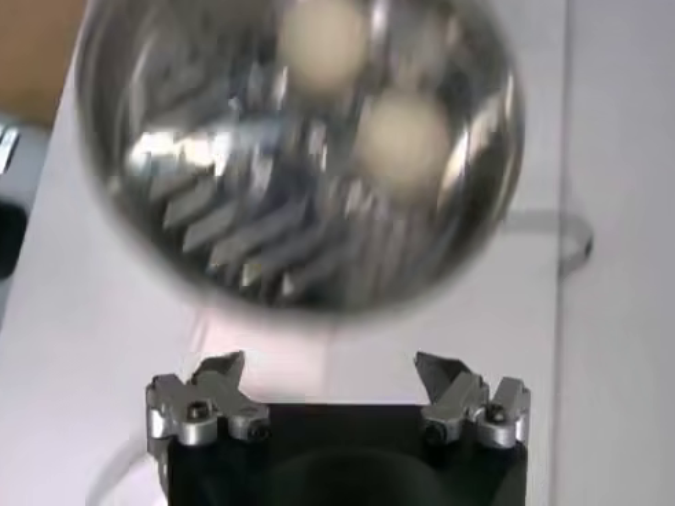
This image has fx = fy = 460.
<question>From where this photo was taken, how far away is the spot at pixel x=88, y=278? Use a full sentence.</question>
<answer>Seen from the camera, the spot at pixel x=88, y=278 lies at a depth of 17in.</answer>
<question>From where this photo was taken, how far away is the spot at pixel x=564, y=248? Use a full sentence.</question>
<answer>Seen from the camera, the spot at pixel x=564, y=248 lies at a depth of 22in.</answer>
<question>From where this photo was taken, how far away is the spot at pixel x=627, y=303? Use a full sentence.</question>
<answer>Seen from the camera, the spot at pixel x=627, y=303 lies at a depth of 22in.</answer>
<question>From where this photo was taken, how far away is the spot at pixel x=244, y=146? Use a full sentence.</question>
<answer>Seen from the camera, the spot at pixel x=244, y=146 lies at a depth of 14in.</answer>
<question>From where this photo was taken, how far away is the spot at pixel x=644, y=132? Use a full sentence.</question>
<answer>Seen from the camera, the spot at pixel x=644, y=132 lies at a depth of 24in.</answer>
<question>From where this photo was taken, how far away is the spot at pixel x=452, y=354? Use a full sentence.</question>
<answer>Seen from the camera, the spot at pixel x=452, y=354 lies at a depth of 20in.</answer>
